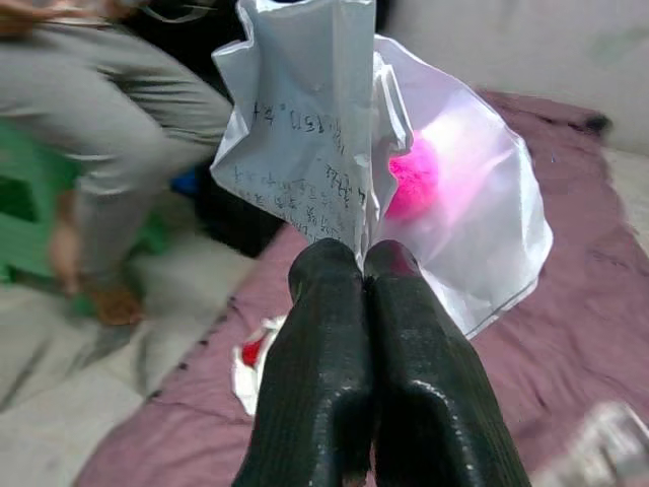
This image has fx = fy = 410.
1. So which is further, the spot at pixel (81, 379) or the spot at pixel (479, 262)?
spot at pixel (81, 379)
2. What's the length of the vector from the spot at pixel (283, 255) to the spot at pixel (571, 317) in metres?
0.408
3. Give the 3D distance separating the spot at pixel (274, 168) and the spot at pixel (479, 262). Measure in metres.
0.072
4. Give the depth of the spot at pixel (556, 384) relative to the camera. Measure in metres.
0.457
5. I'd like the distance from the camera to the spot at pixel (283, 255). Measure in metres.
0.612
6. 1 metre: is the spot at pixel (571, 317) farther than that from the camera? (yes/no)
No
7. For the spot at pixel (224, 318) and the spot at pixel (274, 168), whose distance to the camera is larger?
spot at pixel (224, 318)
8. From the spot at pixel (224, 318), how far is the spot at pixel (81, 379) in metres?
0.608
